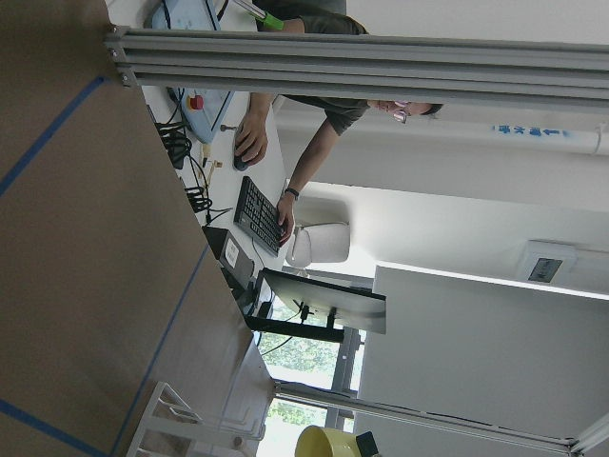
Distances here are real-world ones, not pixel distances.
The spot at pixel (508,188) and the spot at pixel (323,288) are 160cm apart.
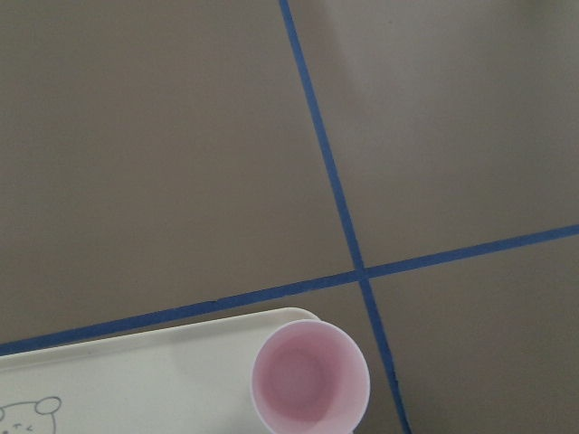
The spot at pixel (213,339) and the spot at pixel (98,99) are 27cm apart.
